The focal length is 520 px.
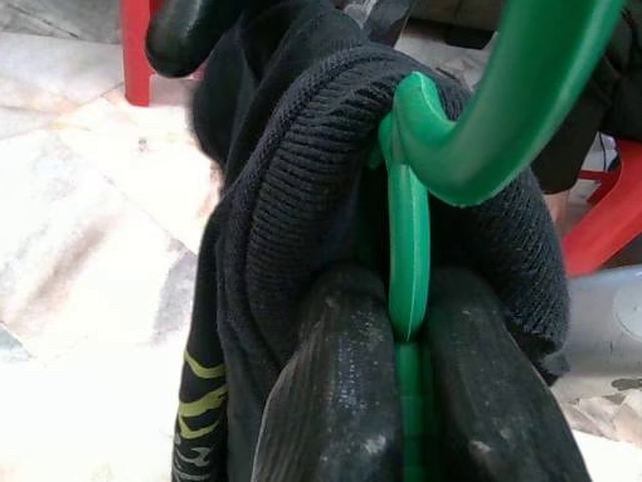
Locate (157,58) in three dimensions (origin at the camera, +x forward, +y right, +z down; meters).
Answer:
(0.087, -0.027, -0.031)

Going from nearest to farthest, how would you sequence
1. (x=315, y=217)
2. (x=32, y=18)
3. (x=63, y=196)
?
(x=315, y=217)
(x=63, y=196)
(x=32, y=18)

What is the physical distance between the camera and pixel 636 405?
97.7cm

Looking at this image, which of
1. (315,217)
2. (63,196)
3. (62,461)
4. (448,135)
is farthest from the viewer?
(63,196)

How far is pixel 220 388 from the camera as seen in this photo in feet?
0.548

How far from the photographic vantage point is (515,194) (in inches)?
3.16

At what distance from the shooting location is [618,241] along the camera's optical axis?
0.911 m

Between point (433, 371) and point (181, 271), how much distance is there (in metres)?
0.971

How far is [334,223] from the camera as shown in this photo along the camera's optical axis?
0.283ft

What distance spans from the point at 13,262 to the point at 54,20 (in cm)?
69.8

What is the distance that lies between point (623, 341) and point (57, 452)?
2.660ft

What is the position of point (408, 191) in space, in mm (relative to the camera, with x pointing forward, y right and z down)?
(69, 12, -7)

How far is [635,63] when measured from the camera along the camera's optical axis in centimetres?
73.3

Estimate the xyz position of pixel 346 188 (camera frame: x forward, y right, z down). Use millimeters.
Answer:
(83, 4, -9)

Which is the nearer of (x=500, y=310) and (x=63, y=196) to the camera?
(x=500, y=310)

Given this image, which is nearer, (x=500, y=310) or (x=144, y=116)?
(x=500, y=310)

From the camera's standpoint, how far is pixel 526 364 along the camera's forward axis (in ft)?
0.207

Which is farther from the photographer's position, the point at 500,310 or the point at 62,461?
the point at 62,461

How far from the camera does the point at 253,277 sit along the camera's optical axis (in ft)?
0.309

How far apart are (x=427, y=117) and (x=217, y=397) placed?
0.448 feet

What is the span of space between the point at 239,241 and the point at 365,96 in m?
0.036

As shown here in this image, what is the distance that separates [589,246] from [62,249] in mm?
997

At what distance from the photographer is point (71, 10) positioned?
1341 millimetres
